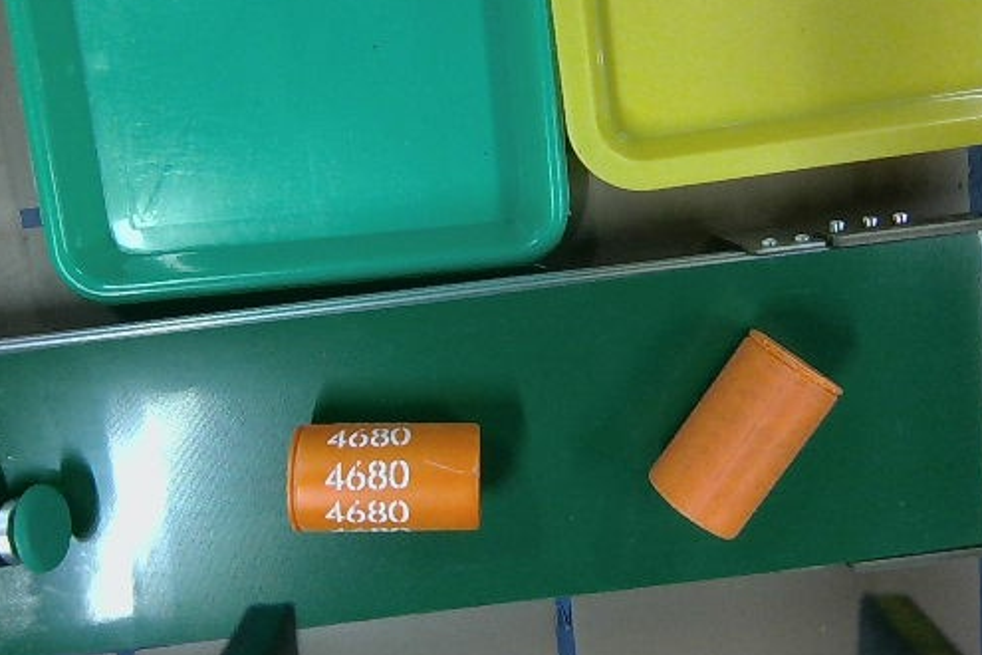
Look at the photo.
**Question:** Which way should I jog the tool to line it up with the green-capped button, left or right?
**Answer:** left

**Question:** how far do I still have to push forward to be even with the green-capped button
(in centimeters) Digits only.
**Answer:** 24

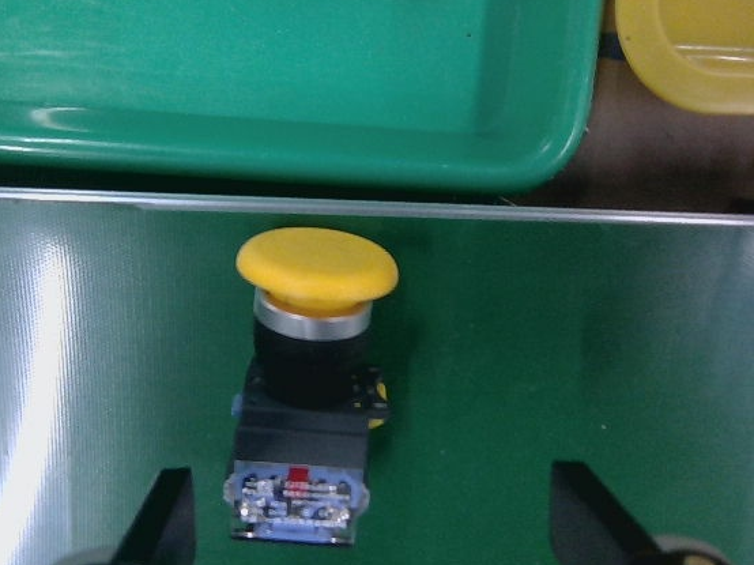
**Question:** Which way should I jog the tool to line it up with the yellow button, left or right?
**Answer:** left

